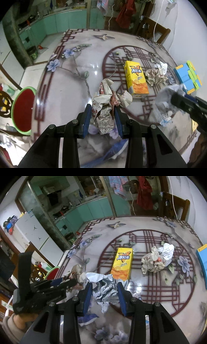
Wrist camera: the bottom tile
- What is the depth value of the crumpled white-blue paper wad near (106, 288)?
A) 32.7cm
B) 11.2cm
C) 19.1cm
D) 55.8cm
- B) 11.2cm
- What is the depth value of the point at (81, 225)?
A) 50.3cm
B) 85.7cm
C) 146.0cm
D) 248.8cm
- D) 248.8cm
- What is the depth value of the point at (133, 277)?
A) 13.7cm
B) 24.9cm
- B) 24.9cm
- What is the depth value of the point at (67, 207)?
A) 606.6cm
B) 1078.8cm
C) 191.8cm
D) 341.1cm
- C) 191.8cm
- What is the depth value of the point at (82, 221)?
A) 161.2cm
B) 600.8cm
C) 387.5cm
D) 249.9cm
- D) 249.9cm
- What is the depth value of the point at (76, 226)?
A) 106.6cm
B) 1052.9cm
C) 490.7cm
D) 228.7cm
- D) 228.7cm
